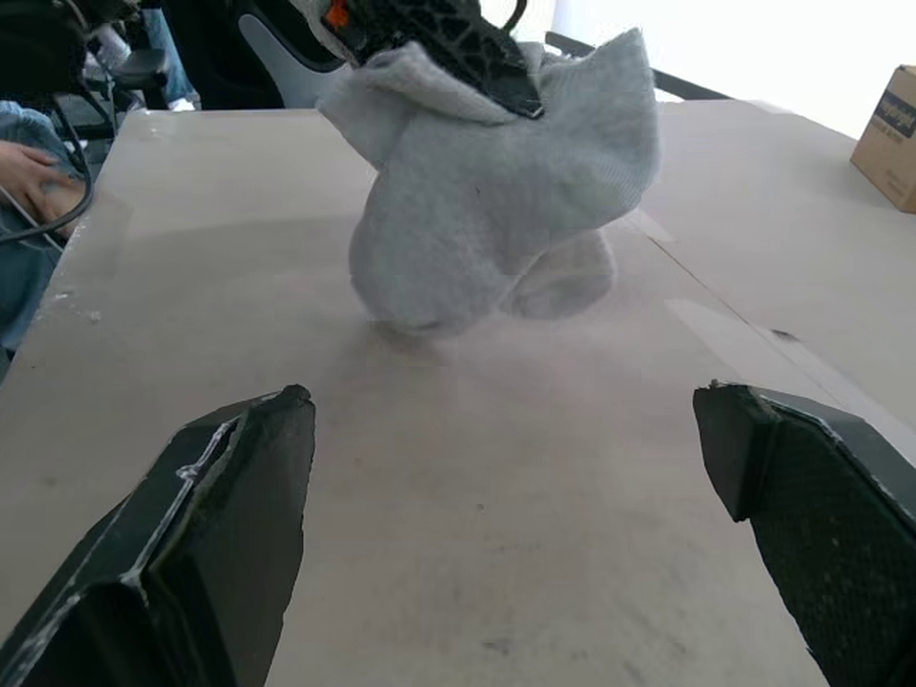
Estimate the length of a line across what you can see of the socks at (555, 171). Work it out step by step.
True size ≈ 11.1 cm
Edge pixels: (370, 195), (659, 158)
Apparent size = √((659 - 370)² + (195 - 158)²) = 291 px
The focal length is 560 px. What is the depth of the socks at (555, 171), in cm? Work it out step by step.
Distance from the camera = focal length × true size / apparent size = 560 × 11.1 / 291 = 21.4 cm
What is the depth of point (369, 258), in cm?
23.9
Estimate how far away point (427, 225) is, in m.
0.222
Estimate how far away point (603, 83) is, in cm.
19.3
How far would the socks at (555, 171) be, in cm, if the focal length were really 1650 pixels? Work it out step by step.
Distance from the camera = focal length × true size / apparent size = 1650 × 11.1 / 291 = 62.9 cm
